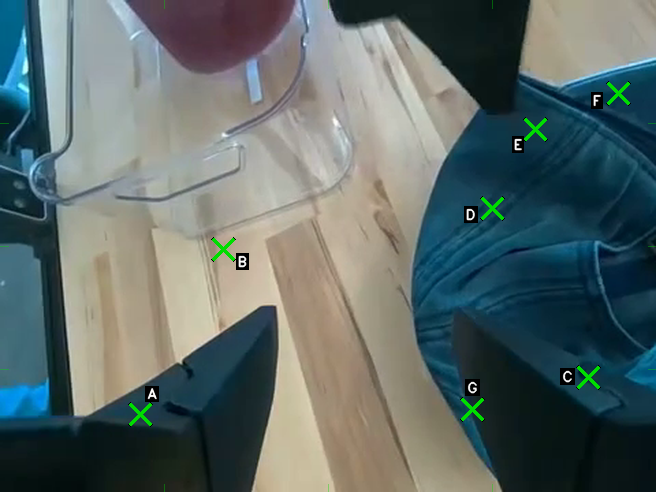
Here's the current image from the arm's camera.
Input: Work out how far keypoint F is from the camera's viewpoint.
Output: 212 mm
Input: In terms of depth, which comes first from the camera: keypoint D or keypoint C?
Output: keypoint C
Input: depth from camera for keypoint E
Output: 221 mm
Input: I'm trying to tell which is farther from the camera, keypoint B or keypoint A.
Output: keypoint B
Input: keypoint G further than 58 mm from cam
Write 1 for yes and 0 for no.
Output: 1
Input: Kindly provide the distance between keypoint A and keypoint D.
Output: 210 mm
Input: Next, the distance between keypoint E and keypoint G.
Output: 174 mm
